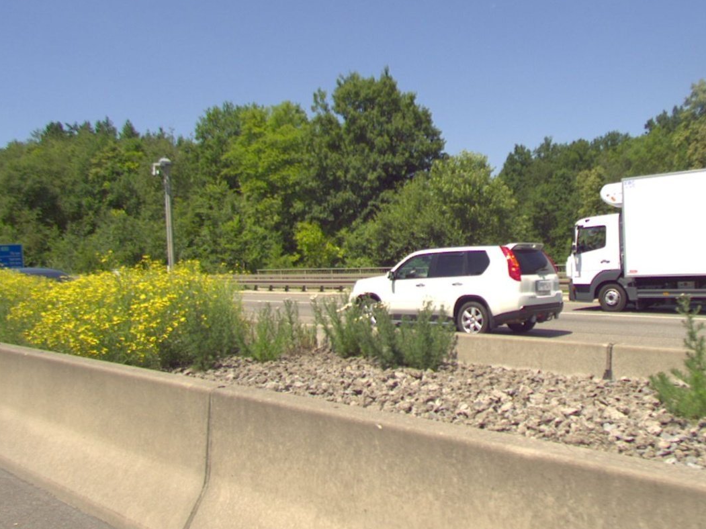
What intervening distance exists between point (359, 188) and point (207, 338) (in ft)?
101

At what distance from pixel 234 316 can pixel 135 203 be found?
70.8m

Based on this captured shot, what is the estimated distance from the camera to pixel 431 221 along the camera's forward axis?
28.8 metres

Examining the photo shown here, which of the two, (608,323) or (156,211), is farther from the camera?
(156,211)

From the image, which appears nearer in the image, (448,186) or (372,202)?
(448,186)

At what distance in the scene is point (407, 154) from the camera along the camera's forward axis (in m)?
35.8

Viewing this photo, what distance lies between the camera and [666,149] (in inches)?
2608

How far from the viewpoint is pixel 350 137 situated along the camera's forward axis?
40.2 m

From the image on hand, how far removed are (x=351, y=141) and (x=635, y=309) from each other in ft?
91.6

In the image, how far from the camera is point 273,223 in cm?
5041

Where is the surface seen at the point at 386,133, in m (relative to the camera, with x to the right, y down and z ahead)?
(1.84, -6.78, 35.69)

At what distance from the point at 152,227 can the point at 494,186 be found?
47639 millimetres

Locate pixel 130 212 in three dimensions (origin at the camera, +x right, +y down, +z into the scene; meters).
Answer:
(-23.09, -5.34, 72.83)

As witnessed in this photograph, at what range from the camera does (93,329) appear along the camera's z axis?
5717 millimetres

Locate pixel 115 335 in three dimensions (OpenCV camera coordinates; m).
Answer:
(-1.86, 0.55, 5.51)

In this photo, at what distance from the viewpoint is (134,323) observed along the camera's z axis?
18.6ft

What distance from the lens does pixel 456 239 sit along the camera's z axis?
29.0 m

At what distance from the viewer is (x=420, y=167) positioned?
36.8 m

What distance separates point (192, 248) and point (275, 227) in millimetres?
14796

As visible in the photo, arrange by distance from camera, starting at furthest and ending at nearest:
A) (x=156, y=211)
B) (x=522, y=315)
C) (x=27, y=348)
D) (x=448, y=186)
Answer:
1. (x=156, y=211)
2. (x=448, y=186)
3. (x=522, y=315)
4. (x=27, y=348)

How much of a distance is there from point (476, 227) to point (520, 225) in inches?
103

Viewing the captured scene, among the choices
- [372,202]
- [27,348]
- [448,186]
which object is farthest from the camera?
[372,202]

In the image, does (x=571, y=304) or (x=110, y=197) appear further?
(x=110, y=197)
